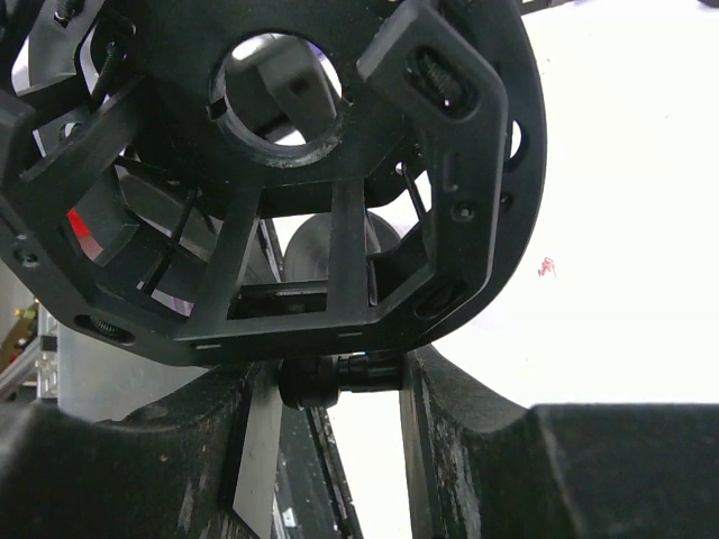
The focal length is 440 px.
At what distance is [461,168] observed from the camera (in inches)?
2.75

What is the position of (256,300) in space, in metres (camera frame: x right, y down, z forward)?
(-0.025, 0.007, 0.104)

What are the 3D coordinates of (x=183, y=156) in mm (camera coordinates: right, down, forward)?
(-46, -30, 113)

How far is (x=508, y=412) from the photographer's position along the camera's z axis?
7.1 cm

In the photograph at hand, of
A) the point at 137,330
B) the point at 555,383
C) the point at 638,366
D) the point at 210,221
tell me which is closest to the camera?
the point at 137,330

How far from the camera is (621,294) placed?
11.76 inches

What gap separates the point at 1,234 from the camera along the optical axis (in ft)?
0.252

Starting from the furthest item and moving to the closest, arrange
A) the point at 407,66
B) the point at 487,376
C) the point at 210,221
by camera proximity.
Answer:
the point at 487,376 > the point at 210,221 > the point at 407,66

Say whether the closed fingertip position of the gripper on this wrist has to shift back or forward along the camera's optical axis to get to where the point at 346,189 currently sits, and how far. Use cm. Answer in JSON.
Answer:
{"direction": "back", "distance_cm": 2.7}

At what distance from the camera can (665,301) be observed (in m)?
0.283

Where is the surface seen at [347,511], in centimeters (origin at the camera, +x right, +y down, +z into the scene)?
(-1.3, 20.9, 38.3)

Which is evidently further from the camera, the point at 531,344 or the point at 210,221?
the point at 531,344

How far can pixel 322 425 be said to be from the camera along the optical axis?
417mm

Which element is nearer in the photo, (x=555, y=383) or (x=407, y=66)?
(x=407, y=66)

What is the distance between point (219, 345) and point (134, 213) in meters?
0.038

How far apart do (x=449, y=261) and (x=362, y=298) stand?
0.071ft

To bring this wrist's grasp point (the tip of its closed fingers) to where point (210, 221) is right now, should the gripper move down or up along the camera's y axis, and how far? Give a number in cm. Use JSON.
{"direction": "up", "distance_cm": 3.4}

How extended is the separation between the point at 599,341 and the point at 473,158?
281 millimetres

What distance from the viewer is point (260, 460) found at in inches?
3.85

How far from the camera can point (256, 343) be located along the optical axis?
0.094 m

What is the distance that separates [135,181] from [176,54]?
0.103ft

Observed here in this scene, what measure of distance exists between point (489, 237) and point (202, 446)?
0.057 meters

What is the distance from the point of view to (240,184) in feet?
0.405

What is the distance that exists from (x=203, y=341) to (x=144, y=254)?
2.7cm

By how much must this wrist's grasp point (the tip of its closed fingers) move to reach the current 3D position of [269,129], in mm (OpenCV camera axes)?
(-45, -97, 90)

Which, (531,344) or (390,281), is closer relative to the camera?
(390,281)

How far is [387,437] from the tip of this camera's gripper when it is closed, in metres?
0.259
